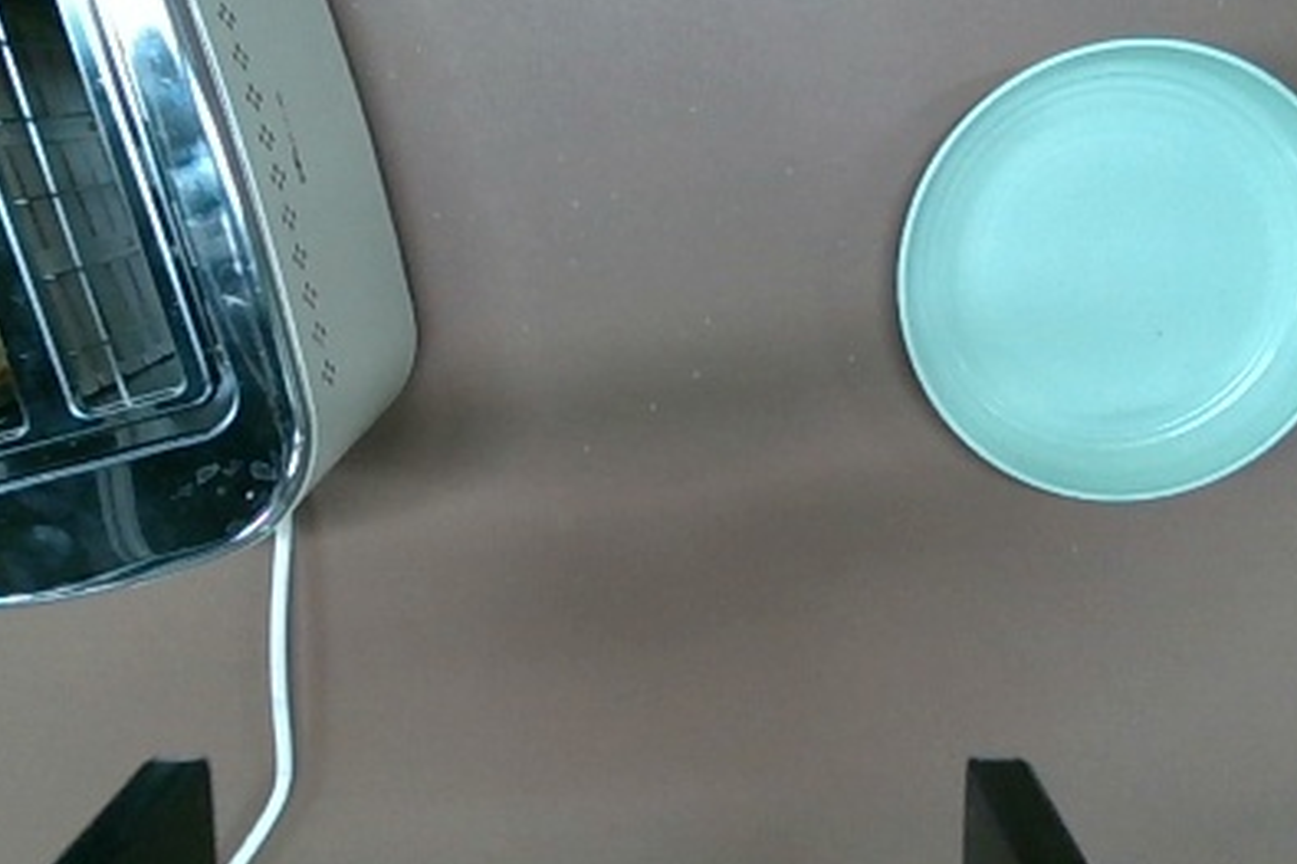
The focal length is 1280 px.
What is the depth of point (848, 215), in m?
0.561
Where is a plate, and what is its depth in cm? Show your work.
Pixel: (1134, 231)
Opposite edges: (1060, 56), (1203, 486)
Size in the image = sqrt((1203 - 1060)^2 + (486 - 56)^2) = 453 px
Physical size: about 20.0 cm
Depth = focal length * physical size / size in the image = 1280 * 20.0 / 453 = 56.5 cm
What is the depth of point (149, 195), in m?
0.376
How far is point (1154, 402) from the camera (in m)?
0.568
